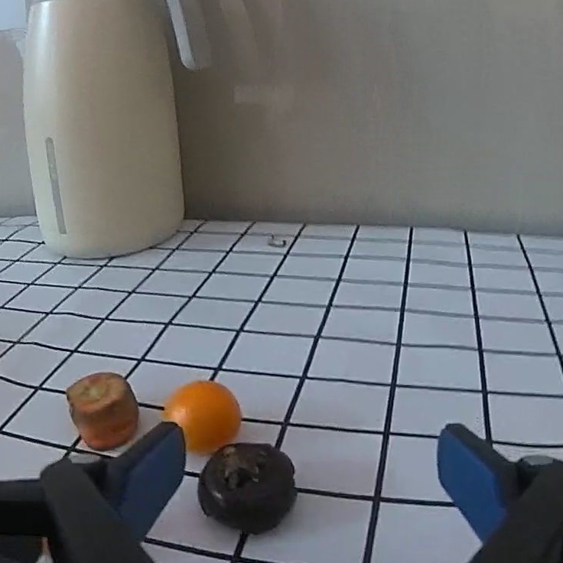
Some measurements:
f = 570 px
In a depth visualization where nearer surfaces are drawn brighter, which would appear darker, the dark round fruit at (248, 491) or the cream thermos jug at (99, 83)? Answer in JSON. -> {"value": "the cream thermos jug"}
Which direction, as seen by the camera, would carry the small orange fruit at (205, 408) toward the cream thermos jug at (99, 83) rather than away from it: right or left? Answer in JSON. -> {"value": "left"}
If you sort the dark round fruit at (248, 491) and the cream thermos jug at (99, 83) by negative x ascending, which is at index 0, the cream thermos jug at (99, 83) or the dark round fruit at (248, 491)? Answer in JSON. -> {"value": "the dark round fruit"}
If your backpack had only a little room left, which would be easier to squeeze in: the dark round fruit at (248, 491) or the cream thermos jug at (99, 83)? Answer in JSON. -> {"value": "the dark round fruit"}
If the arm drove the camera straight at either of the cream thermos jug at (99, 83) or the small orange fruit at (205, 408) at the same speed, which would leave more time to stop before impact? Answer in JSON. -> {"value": "the cream thermos jug"}
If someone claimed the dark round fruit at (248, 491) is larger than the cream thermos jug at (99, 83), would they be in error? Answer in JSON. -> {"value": "yes"}
